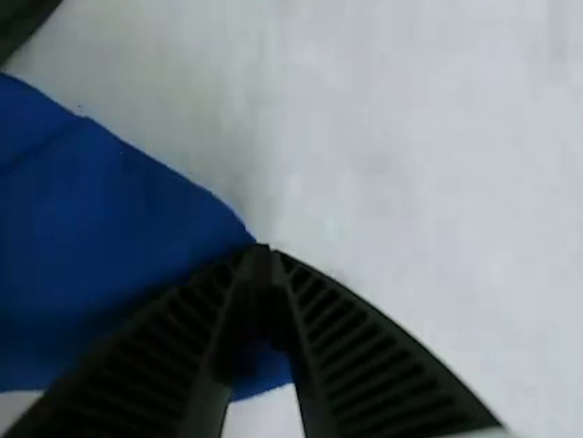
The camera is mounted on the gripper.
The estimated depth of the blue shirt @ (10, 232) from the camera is 4 inches.
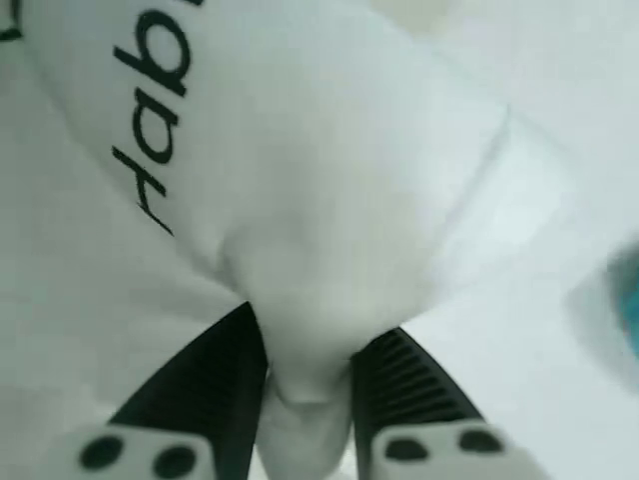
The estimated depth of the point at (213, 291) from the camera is 7 inches.
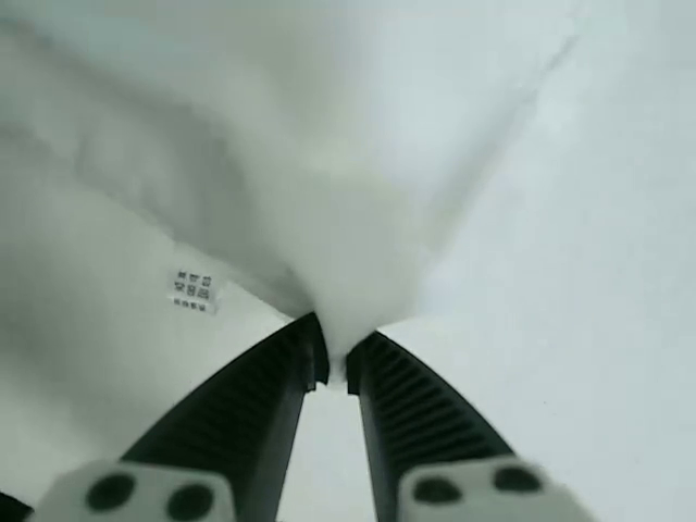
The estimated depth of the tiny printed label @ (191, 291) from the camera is 7 inches.
